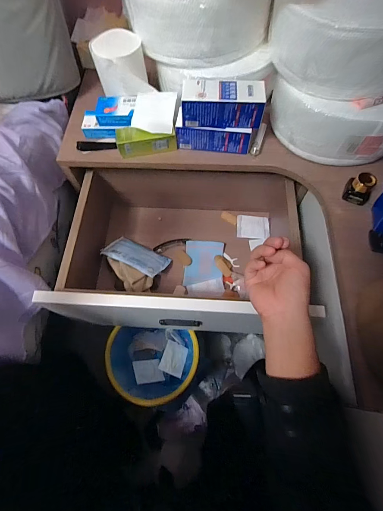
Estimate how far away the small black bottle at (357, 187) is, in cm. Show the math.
Opposite edges: (367, 172), (351, 203)
Physical size ≈ 5.9 cm
Size in pixels = √((367 − 351)² + (203 − 172)²) = 35 px
Focal length ≈ 270 px
Distance from the camera = focal length × physical size / size in pixels = 270 × 5.9 / 35 = 45.5 cm
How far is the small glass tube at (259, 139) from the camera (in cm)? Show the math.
Opposite edges: (264, 123), (253, 156)
Physical size ≈ 6.8 cm
Size in pixels = √((264 − 253)² + (156 − 123)²) = 35 px
Distance from the camera = focal length × physical size / size in pixels = 270 × 6.8 / 35 = 52.5 cm
